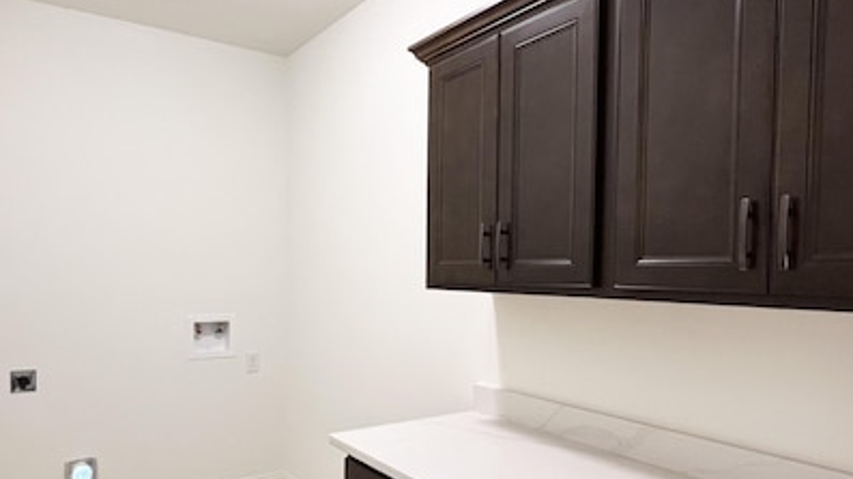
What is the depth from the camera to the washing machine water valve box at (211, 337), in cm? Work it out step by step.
Edges: (192, 337), (230, 337)
Actual span across the view: about 23.8 cm
Apparent span = 230 - 192 = 38 px
Focal length: about 580 px
Depth = focal length * actual span / apparent span = 580 * 23.8 / 38 = 363.3 cm
